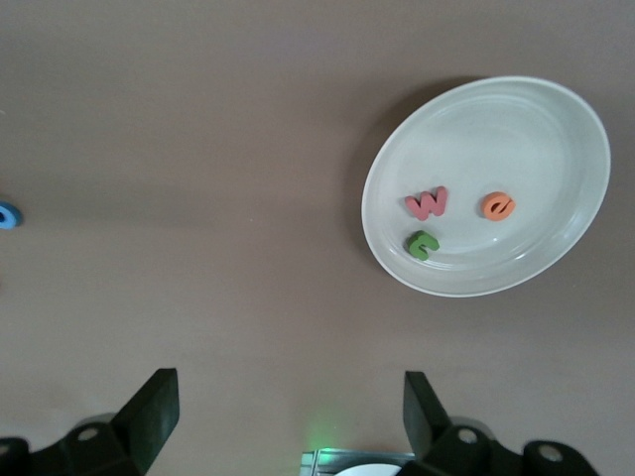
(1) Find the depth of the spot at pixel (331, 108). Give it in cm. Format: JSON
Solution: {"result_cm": 29.7}
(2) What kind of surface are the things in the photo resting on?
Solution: A plain, smooth greyish-brown surface
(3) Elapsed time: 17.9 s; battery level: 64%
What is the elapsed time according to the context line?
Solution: 17.9 s
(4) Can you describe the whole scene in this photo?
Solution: A pale oval-looking plate holds three small letter-shaped pieces: a pink one, an orange one and a green one. A blue piece is partly visible at the left edge, on a plain greyish-brown surface. Two black gripper fingers reach in from the bottom, with a faint green glow between them.
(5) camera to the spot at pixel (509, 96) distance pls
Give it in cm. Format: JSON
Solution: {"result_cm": 28.1}
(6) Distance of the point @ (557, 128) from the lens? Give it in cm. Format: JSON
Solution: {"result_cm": 29.6}
